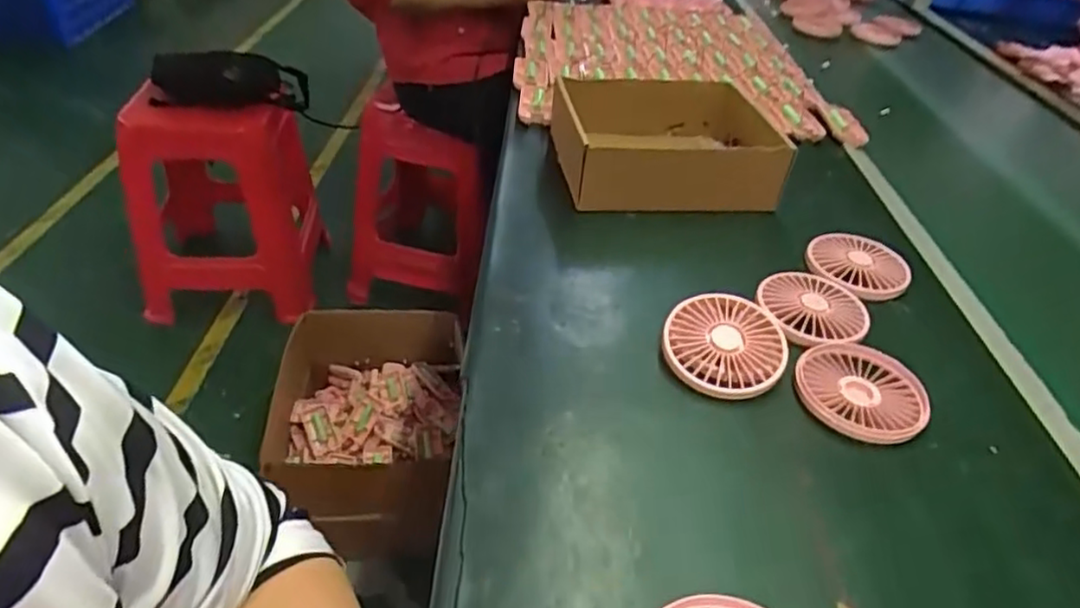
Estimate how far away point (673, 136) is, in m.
0.68
